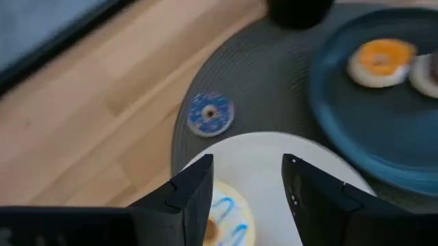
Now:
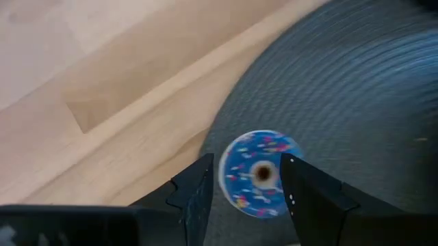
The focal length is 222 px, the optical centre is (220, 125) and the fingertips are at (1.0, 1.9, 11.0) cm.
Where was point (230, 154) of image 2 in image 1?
[190, 104]
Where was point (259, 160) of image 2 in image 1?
[207, 105]
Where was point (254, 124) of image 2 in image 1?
[204, 91]
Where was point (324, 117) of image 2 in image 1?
[244, 83]
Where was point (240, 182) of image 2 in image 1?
[196, 116]
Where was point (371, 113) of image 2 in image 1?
[266, 79]
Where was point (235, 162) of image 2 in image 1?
[192, 106]
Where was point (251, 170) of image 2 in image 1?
[203, 111]
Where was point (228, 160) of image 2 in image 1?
[189, 107]
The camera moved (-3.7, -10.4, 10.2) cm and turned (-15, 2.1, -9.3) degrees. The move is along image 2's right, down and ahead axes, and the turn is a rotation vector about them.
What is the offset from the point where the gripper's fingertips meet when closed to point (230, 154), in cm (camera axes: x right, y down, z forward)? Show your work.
Same point in image 1: (190, 104)
Lens distortion: small
Corrected for the turn = (190, 104) rotated by (15, -2.1, 9.3) degrees = (188, 37)
Disparity in y = 37 - 154 = -117 px
Pixels from centre = 37 - 125 = -88 px
Depth = (focal length · move down - pixels from centre · move ahead) / disparity = (222 · (-10.4) - (-88) · 10.2) / (-117) = (-2308.8 - (-897.6)) / (-117) = -1411.2 / (-117) = 12.1 cm
Right of the camera = (x - centre x) · depth / focal length = (230 - 220) · 12.1 / 222 = 0.5 cm
Down from the camera = (y - centre y) · depth / focal length = (154 - 125) · 12.1 / 222 = 1.6 cm
Offset = (right, down, depth) - fingertips = (0.5, 1.6, 12.1) - (1.0, 1.9, 11.0) = (-0.5, -0.3, 1.1) cm
Between the fingers? maybe
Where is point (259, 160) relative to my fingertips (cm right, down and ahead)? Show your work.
Same point in image 1: (207, 105)
Lens distortion: small
Corrected for the turn = (207, 105) rotated by (15, -2.1, 9.3) degrees = (206, 41)
Disparity in y = 41 - 160 = -119 px
Pixels from centre = 41 - 125 = -84 px
Depth = (focal length · move down - pixels from centre · move ahead) / disparity = (222 · (-10.4) - (-84) · 10.2) / (-119) = (-2308.8 - (-856.8)) / (-119) = -1452 / (-119) = 12.2 cm
Right of the camera = (x - centre x) · depth / focal length = (259 - 220) · 12.2 / 222 = 2.1 cm
Down from the camera = (y - centre y) · depth / focal length = (160 - 125) · 12.2 / 222 = 1.9 cm
Offset = (right, down, depth) - fingertips = (2.1, 1.9, 12.2) - (1.0, 1.9, 11.0) = (1.1, 0.0, 1.2) cm
Between the fingers? maybe
